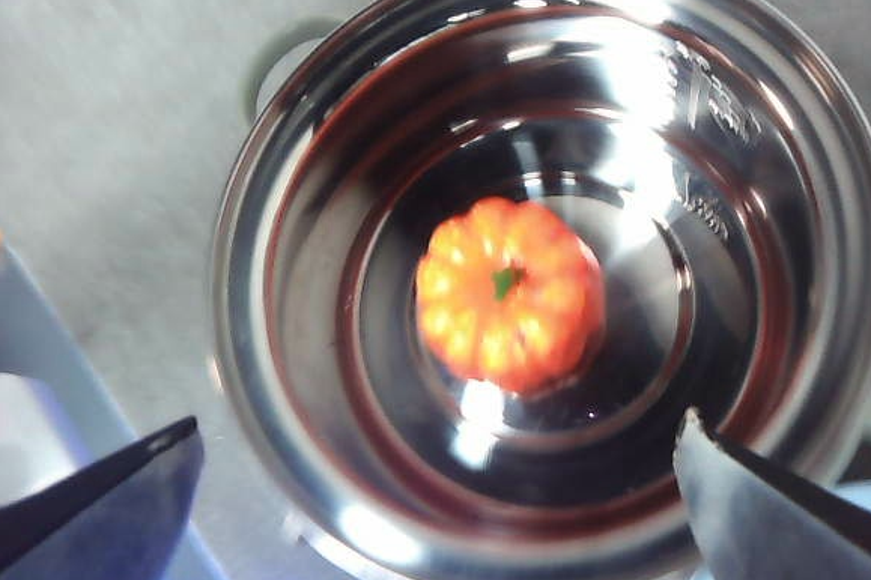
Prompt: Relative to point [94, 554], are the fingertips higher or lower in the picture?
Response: higher

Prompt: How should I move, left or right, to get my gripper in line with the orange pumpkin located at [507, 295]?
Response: right

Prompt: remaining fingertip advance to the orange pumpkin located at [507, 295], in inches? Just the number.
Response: 5

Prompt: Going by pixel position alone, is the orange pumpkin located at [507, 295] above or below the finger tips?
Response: above

